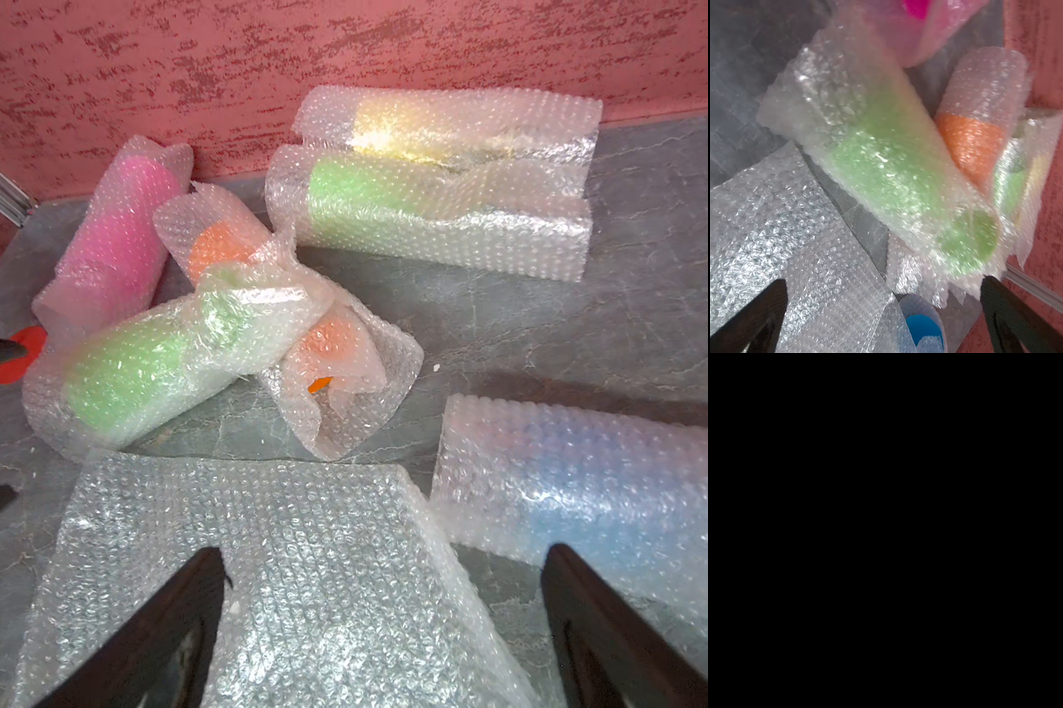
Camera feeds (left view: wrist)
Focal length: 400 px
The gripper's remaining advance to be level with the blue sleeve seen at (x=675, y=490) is 9.2 centimeters.
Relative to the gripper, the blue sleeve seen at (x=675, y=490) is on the right.
